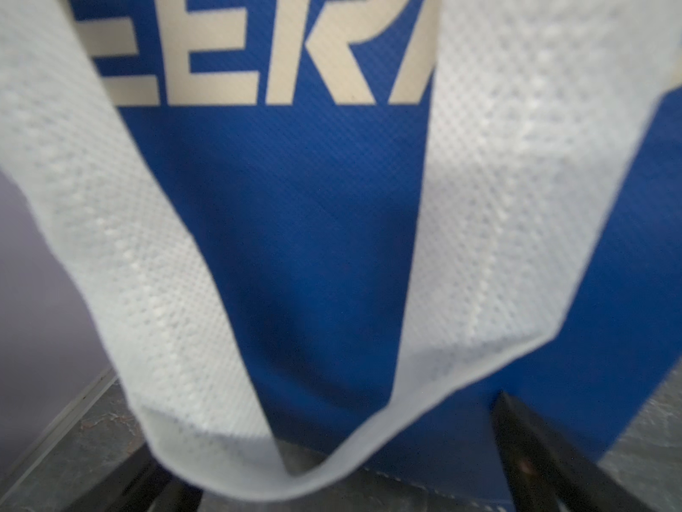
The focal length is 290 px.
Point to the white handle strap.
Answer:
(489, 222)

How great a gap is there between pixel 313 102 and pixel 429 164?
0.03 meters

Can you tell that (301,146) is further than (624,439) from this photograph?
No

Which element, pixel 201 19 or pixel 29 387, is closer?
pixel 201 19

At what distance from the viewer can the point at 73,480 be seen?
17.2cm

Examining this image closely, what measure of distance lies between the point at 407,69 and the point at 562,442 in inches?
3.62

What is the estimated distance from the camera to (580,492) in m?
0.06

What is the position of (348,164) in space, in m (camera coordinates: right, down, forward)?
(0.002, -0.020, 0.067)

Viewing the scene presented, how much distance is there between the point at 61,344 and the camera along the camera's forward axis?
0.22m

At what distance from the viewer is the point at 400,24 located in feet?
0.17

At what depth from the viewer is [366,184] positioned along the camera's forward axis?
2.69 inches

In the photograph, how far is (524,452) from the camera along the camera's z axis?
3.19 inches

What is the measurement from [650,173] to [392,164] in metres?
0.05

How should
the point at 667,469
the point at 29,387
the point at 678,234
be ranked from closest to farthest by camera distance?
the point at 678,234
the point at 667,469
the point at 29,387

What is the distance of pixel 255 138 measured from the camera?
0.07m

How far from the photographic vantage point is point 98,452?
18.1 centimetres

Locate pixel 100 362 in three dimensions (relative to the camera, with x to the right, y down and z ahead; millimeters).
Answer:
(-180, 75, 222)
